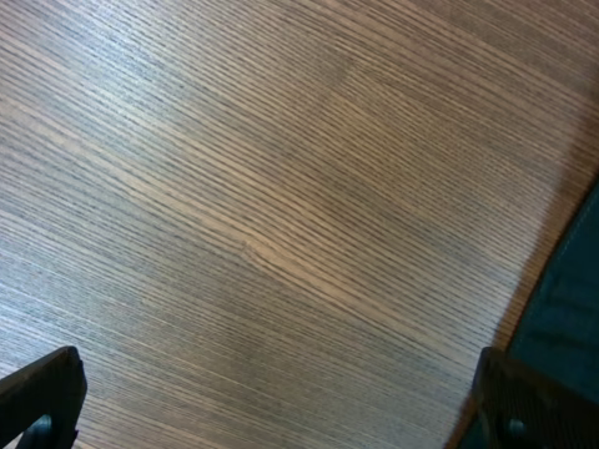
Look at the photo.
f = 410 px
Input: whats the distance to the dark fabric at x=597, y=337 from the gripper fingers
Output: 7.7 in away.
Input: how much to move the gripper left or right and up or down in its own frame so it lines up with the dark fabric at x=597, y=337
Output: Move 6.3 in right and 2.7 in down.
